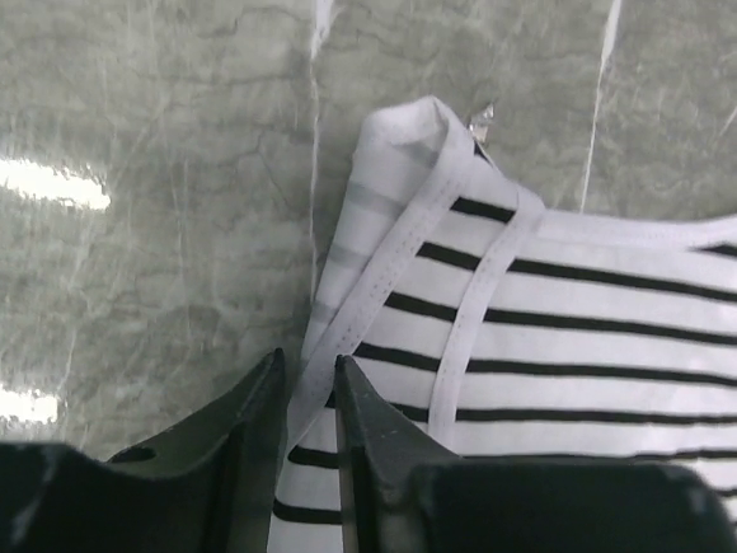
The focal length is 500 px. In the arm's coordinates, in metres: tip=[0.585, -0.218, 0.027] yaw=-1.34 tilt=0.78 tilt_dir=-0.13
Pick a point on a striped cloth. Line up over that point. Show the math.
Striped cloth: at (526, 328)
Spot straight below the gripper: (302, 359)
Offset right in the picture ≈ 0.083 m
Offset up in the picture ≈ 0.006 m
Picture right, in the arm's axes = (cos(yaw), sin(yaw)) = (cos(-1.34), sin(-1.34)) = (0.229, -0.973)
Picture up, in the arm's axes = (-sin(yaw), cos(yaw)) = (0.973, 0.229)
Move = offset right × picture right + offset up × picture up = 0.083 × (0.229, -0.973) + 0.006 × (0.973, 0.229) = (0.025, -0.079) m
Goal = tip + move = (0.585, -0.218) + (0.025, -0.079) = (0.610, -0.297) m
Length of the move = √(0.025² + (-0.079)²) = 0.083 m
Already lined up (within 0.02 m)? 0.083 ≥ 0.02, so no
